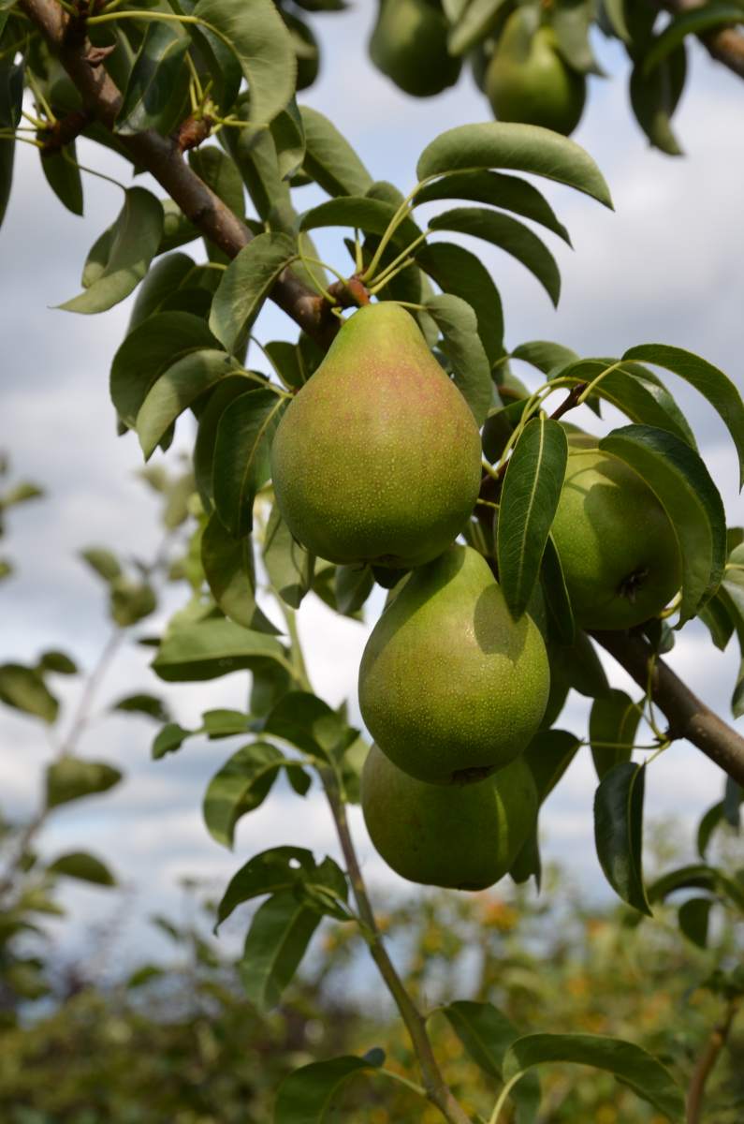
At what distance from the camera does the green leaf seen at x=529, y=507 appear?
Roughly 62.9cm
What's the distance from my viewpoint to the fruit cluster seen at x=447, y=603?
Roughly 65.8cm
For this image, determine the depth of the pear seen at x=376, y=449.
Roughly 63.2cm
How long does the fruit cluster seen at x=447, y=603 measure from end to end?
Roughly 20.9cm
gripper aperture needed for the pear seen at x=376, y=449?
Roughly 7.3cm
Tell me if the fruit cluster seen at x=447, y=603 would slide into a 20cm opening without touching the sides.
Yes
